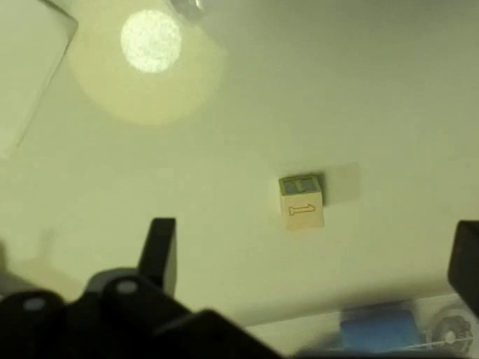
distance camera to the small pale wooden cube (metres)	0.38
the small pale wooden cube - width (metres)	0.03
